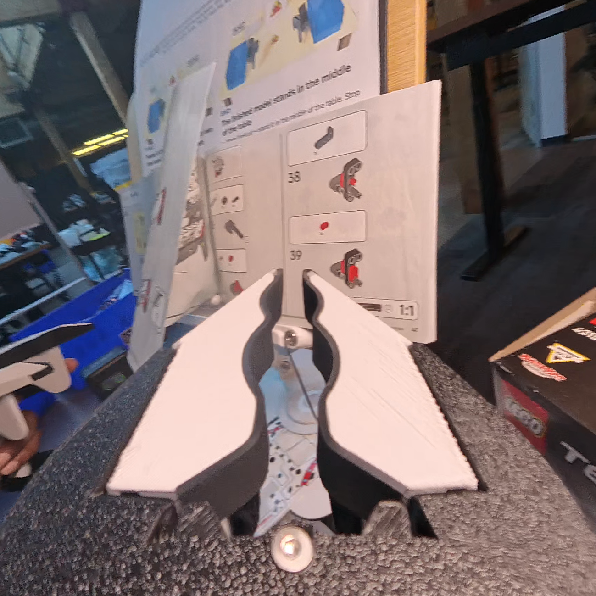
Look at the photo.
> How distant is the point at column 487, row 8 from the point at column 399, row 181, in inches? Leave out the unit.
52.0
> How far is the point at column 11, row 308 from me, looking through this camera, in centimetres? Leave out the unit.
287.4
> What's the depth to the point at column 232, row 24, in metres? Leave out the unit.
0.265
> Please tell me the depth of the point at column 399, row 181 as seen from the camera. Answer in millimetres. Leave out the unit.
190
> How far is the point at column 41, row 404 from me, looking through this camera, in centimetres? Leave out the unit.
63.5
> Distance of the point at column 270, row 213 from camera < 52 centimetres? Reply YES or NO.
YES
